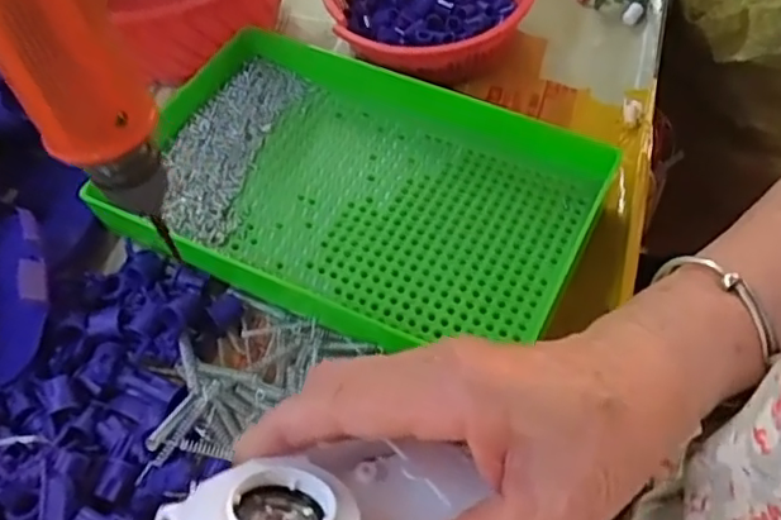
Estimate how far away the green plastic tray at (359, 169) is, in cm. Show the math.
Edge pixels: (157, 128), (574, 268)
Actual span ≈ 23.4 cm
Span in the image = sqrt((574 - 157)^2 + (268 - 128)^2) = 440 px
Focal length ≈ 750 px
Depth = focal length * actual span / span in the image = 750 * 23.4 / 440 = 39.9 cm
